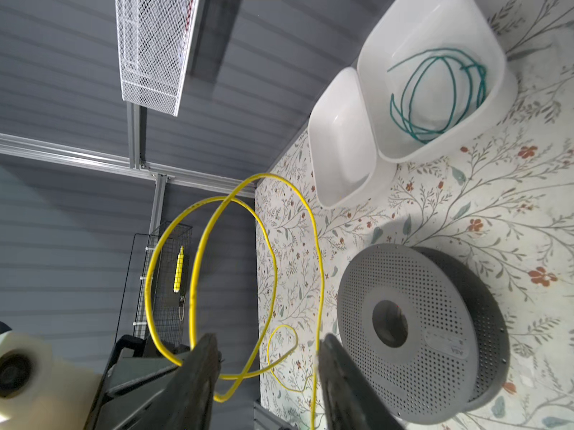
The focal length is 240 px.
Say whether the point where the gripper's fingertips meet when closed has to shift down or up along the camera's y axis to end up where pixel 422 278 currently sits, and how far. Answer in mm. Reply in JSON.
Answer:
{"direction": "down", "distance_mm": 23}

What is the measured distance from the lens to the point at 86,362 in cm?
61.8

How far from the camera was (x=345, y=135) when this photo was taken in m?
0.547

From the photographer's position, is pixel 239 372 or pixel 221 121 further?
pixel 239 372

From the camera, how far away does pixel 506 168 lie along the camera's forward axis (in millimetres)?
301

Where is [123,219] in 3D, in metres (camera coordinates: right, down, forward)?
(-0.552, 0.015, 0.773)

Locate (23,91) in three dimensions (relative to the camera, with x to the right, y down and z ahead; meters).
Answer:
(-0.657, -0.290, 0.546)

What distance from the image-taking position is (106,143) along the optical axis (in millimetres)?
742

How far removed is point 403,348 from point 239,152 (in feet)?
2.399

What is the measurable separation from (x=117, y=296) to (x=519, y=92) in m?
0.952

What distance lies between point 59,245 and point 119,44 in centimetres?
61.5

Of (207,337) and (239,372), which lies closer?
(207,337)

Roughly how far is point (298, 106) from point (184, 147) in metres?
0.401

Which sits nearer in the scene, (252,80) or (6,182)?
(252,80)

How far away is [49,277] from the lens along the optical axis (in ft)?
2.076

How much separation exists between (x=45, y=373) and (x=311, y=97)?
2.291ft

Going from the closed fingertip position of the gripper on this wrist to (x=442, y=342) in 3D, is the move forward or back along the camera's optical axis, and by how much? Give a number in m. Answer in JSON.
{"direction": "forward", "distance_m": 0.183}

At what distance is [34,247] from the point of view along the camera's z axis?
63.6 centimetres

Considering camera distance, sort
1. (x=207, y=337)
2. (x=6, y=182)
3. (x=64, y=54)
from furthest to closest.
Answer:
(x=6, y=182)
(x=64, y=54)
(x=207, y=337)

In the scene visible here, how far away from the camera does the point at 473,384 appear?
25.1cm

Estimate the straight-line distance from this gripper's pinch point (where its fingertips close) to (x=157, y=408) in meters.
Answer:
0.043

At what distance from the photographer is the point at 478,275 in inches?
12.41

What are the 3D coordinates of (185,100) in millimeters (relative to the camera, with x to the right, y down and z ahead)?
(-276, -291, 626)

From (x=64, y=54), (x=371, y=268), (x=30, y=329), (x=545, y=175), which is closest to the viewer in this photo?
(x=545, y=175)

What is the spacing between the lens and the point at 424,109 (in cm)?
39.5

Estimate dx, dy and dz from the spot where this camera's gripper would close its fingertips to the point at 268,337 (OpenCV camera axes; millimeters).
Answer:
(-53, 310, 668)

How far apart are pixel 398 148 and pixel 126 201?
0.839 metres
